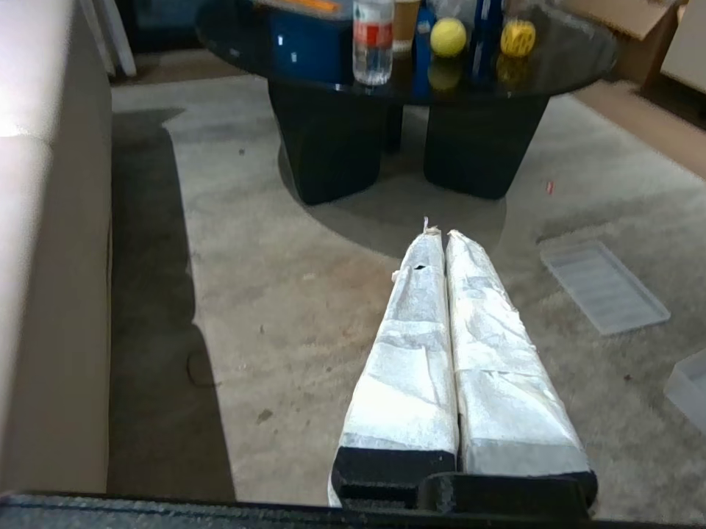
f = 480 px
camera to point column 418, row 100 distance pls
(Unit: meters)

About 0.770 meters.

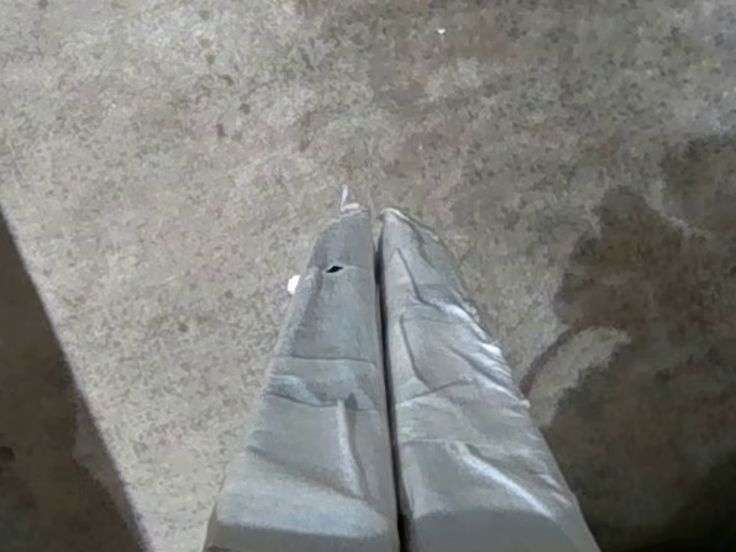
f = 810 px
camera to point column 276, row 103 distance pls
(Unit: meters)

About 0.499 meters.

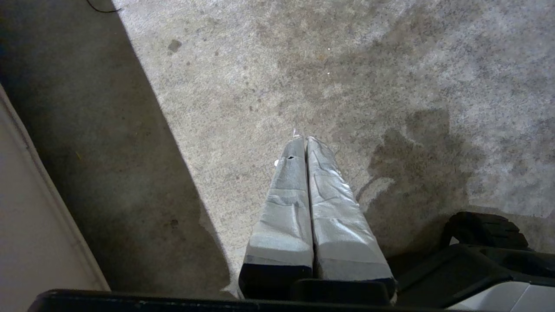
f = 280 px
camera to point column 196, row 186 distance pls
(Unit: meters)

About 0.535 meters.

